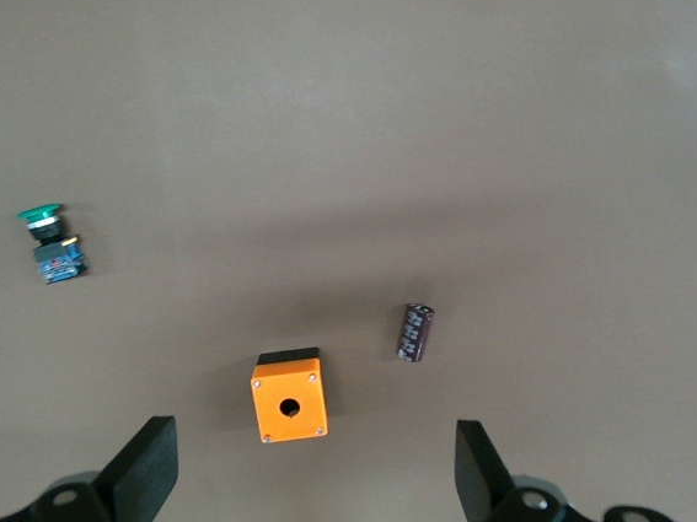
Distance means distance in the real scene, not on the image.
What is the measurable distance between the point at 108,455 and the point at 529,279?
553 millimetres

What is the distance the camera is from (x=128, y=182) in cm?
50.5

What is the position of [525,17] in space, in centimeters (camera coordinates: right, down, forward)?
(18.4, -25.3, 48.6)

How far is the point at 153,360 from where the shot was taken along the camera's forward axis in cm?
55.6

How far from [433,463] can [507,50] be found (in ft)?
1.64

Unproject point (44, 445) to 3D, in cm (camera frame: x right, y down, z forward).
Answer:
(-36.8, 22.4, 57.5)

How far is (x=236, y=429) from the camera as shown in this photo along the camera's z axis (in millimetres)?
585

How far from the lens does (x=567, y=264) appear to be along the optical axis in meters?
0.56

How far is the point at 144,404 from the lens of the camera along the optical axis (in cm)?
57.0

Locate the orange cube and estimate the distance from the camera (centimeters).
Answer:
(288, 399), 52.2 centimeters

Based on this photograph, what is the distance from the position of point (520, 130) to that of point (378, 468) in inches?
17.54

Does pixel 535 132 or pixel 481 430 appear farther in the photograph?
pixel 535 132

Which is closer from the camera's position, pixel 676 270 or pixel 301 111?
pixel 301 111

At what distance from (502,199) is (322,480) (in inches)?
16.31

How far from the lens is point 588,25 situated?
19.35 inches

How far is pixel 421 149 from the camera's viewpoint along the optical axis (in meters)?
0.51

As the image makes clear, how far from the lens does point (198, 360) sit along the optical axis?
0.56 metres

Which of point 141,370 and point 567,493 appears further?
point 567,493
